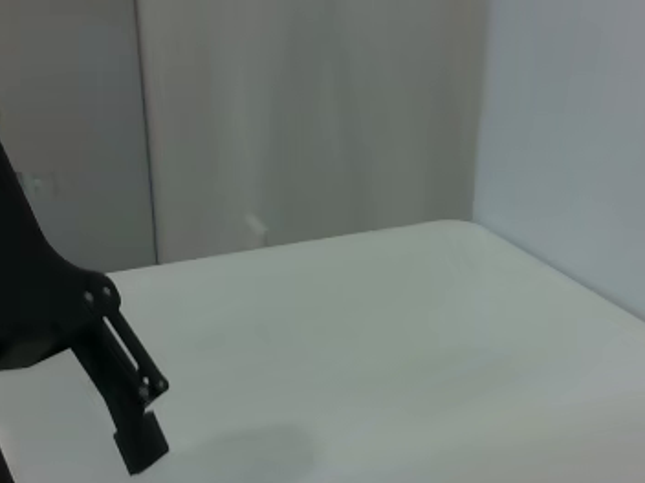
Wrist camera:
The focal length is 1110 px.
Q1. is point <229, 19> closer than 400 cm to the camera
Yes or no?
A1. yes

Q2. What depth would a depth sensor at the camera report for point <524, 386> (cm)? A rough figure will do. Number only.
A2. 63

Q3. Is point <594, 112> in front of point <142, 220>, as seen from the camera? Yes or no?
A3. yes

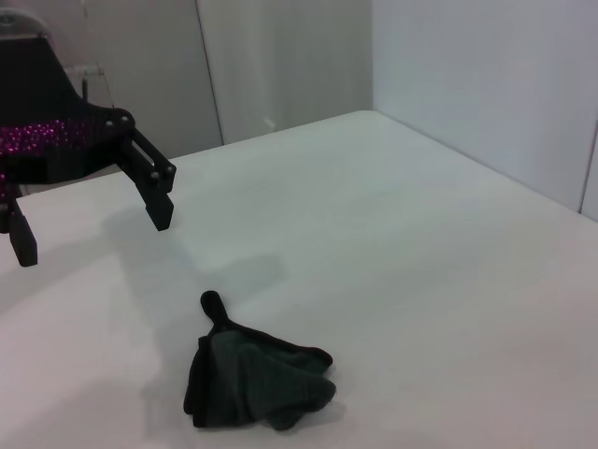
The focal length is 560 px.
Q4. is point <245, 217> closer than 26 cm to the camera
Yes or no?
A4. no

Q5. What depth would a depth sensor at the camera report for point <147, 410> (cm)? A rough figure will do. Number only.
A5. 40

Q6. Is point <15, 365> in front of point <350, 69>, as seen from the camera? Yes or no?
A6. yes

